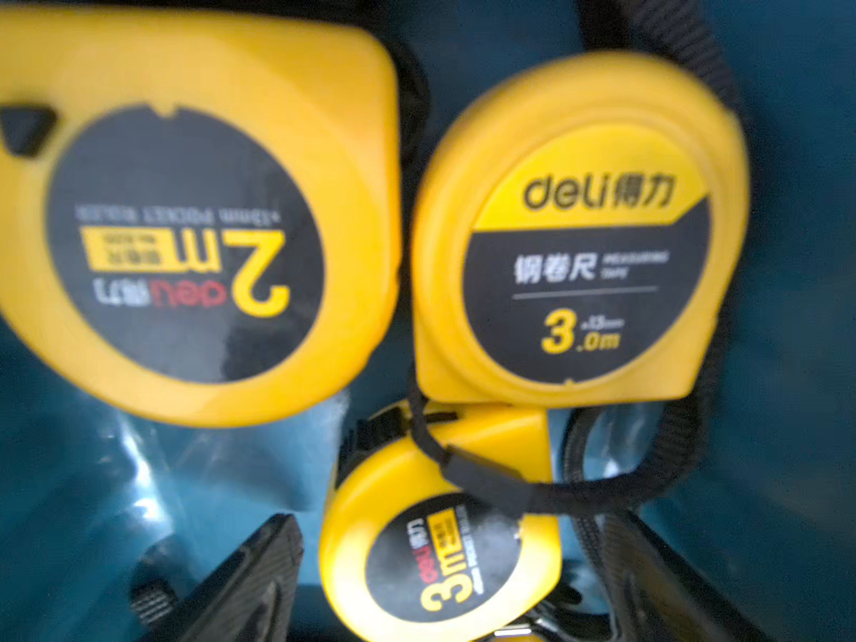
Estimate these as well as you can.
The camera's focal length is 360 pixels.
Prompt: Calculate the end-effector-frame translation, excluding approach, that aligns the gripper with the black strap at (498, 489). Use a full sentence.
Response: Aligning the claw with the black strap at (498, 489) in the gripper frame takes 11 mm right and 33 mm up.

